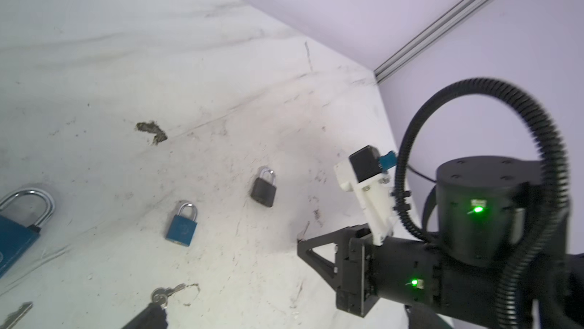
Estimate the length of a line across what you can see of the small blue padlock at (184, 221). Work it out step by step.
True span ≈ 4.5 cm
Endpoints: (176, 242), (192, 202)
Span in pixels = √((192 - 176)² + (242 - 202)²) = 43 px
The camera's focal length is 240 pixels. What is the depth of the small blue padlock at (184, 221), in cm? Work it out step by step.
Distance = focal length × true span / span in pixels = 240 × 4.5 / 43 = 25.1 cm
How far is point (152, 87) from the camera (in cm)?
29.3
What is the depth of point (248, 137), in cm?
35.8
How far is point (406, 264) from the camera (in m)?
0.217
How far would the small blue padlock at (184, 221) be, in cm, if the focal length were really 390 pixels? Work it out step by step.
Distance = focal length × true span / span in pixels = 390 × 4.5 / 43 = 40.8 cm
